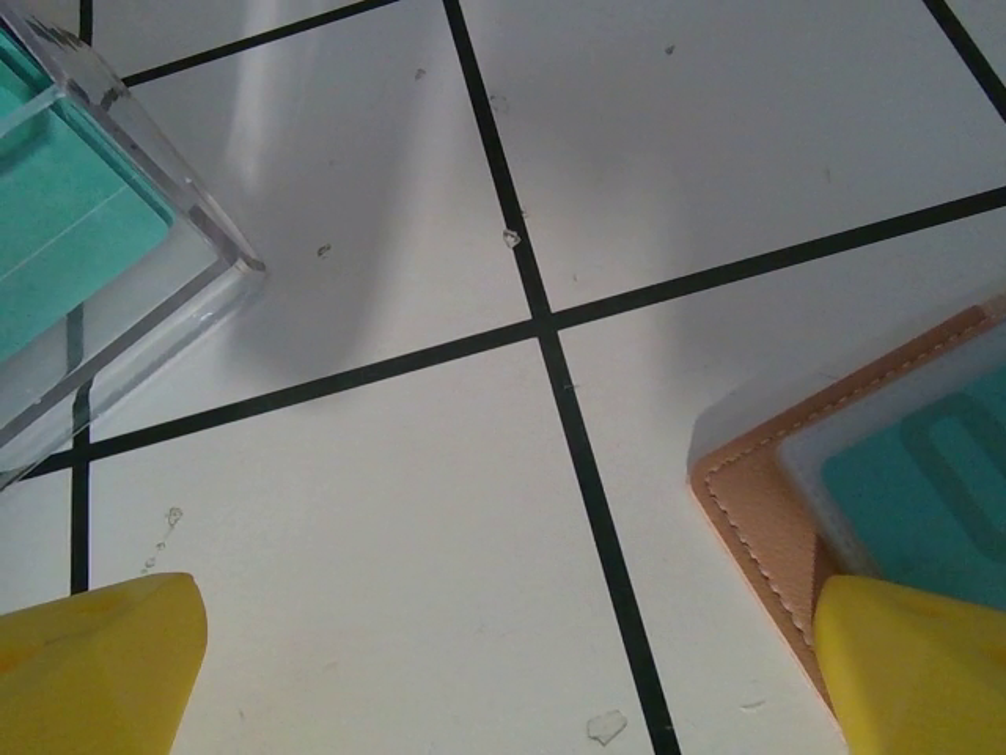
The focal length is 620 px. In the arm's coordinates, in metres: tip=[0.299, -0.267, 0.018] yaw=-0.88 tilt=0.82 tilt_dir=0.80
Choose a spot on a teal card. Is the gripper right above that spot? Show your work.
Teal card: at (917, 488)
Where the gripper would land: (517, 608)
Offset right in the image ≈ 0.065 m
Offset up in the image ≈ 0.018 m
Image right, in the arm's axes = (cos(yaw), sin(yaw)) = (cos(-0.88), sin(-0.88)) = (0.637, -0.771)
Image up, in the arm's axes = (-sin(yaw), cos(yaw)) = (0.771, 0.637)
Move = offset right × image right + offset up × image up = 0.065 × (0.637, -0.771) + 0.018 × (0.771, 0.637) = (0.055, -0.039) m
Goal = tip + move = (0.299, -0.267) + (0.055, -0.039) = (0.354, -0.306) m
Distance to move = √(0.055² + (-0.039)²) = 0.067 m
Lined up (within 0.02 m)? 0.067 ≥ 0.02, so no
